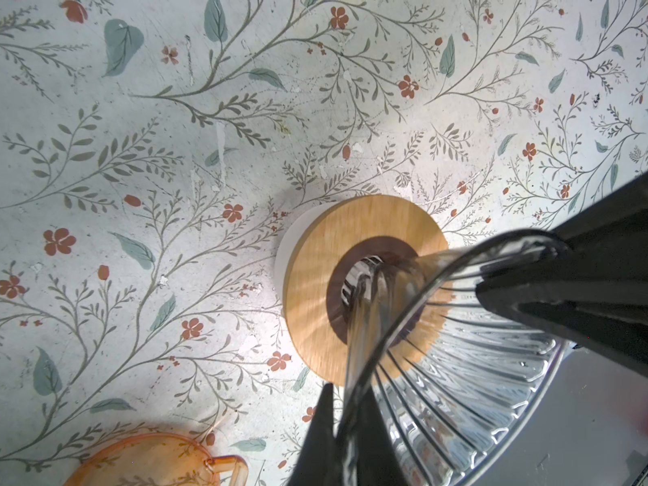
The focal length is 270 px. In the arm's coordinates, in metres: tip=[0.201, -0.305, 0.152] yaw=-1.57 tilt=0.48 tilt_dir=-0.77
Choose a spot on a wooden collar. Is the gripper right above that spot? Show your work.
Wooden collar: at (317, 270)
Where the gripper would land: (310, 339)
Offset right in the image ≈ 0.004 m
Offset up in the image ≈ 0.033 m
Image right, in the arm's axes = (cos(yaw), sin(yaw)) = (cos(-1.57), sin(-1.57)) = (0.001, -1.000)
Image up, in the arm's axes = (-sin(yaw), cos(yaw)) = (1.000, 0.001)
Move = offset right × image right + offset up × image up = 0.004 × (0.001, -1.000) + 0.033 × (1.000, 0.001) = (0.033, -0.004) m
Goal = tip + move = (0.201, -0.305) + (0.033, -0.004) = (0.234, -0.309) m
Length of the move = √(0.033² + (-0.004)²) = 0.033 m
Lined up (within 0.02 m)? 0.033 ≥ 0.02, so no
